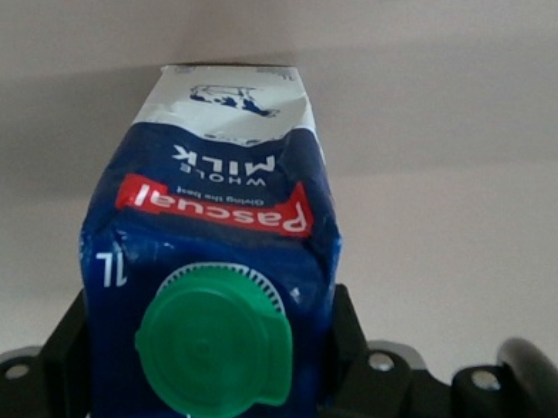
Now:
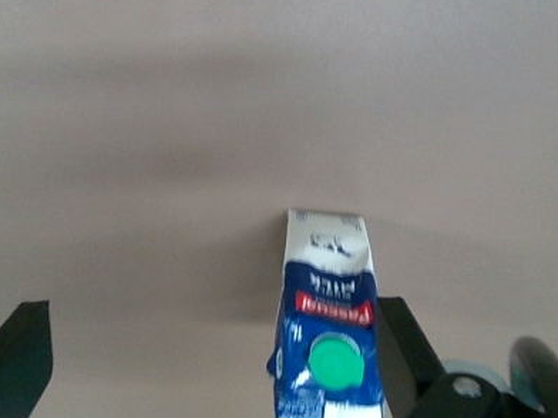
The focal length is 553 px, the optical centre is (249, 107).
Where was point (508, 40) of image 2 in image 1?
out of view
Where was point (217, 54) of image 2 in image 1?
out of view
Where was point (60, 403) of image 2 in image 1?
out of view
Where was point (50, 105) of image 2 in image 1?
out of view
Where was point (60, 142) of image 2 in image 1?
out of view
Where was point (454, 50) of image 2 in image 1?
out of view
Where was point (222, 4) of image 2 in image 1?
out of view
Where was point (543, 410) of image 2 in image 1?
on the gripper
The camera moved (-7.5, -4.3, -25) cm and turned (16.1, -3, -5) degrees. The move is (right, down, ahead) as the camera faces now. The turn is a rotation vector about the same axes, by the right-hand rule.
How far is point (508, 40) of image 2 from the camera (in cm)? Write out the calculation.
Same point in image 1: out of view, so can't triangulate
Depth by eye ≈ 50.8 cm
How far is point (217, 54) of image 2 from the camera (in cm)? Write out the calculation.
Same point in image 1: out of view, so can't triangulate
Depth by eye ≈ 53.2 cm
